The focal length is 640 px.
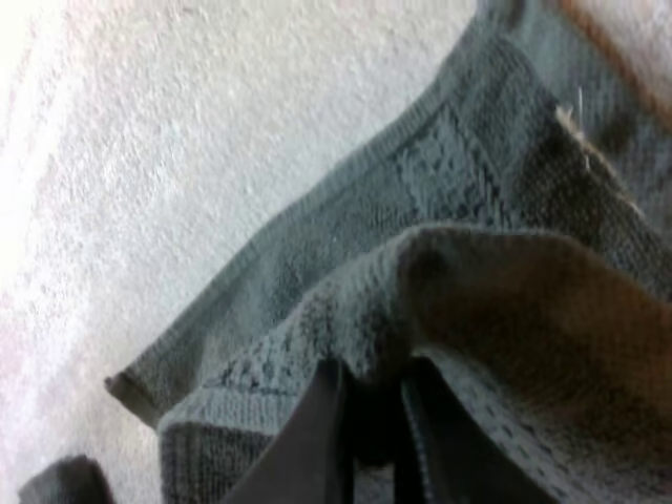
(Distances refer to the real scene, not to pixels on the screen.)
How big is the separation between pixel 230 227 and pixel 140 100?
0.078m

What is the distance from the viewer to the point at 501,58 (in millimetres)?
167

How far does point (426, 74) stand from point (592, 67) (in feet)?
0.146

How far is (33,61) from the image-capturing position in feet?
1.152

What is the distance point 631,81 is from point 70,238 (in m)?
0.300

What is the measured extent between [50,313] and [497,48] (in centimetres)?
32.4

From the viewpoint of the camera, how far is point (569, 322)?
0.489 feet

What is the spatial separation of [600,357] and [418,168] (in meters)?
0.075

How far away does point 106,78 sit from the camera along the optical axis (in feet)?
0.971

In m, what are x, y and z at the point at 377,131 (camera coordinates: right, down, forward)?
(0.010, -0.039, 0.191)

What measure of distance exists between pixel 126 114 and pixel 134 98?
0.011 meters

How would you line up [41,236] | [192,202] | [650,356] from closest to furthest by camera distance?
[650,356]
[192,202]
[41,236]

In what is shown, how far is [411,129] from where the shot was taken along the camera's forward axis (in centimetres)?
18.7

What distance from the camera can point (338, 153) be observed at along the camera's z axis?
203 mm

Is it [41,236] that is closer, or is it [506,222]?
[506,222]

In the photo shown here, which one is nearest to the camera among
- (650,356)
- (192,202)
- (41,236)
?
(650,356)

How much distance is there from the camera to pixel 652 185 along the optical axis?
14.5cm

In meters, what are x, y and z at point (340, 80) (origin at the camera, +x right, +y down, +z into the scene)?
(-0.001, -0.055, 0.195)

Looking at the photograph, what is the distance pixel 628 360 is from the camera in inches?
5.71

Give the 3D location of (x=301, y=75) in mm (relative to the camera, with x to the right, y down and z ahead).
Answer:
(-13, -60, 207)

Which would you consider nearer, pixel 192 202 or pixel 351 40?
pixel 351 40

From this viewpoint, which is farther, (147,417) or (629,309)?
(147,417)

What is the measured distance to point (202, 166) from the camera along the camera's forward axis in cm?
25.3
